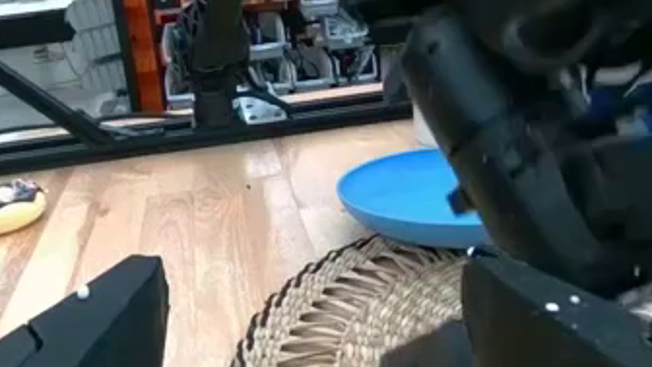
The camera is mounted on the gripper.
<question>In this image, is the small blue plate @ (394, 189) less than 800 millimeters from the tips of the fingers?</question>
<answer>yes</answer>
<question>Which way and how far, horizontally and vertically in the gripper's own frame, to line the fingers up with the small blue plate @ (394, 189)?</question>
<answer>right 109 millimeters, then down 154 millimeters</answer>
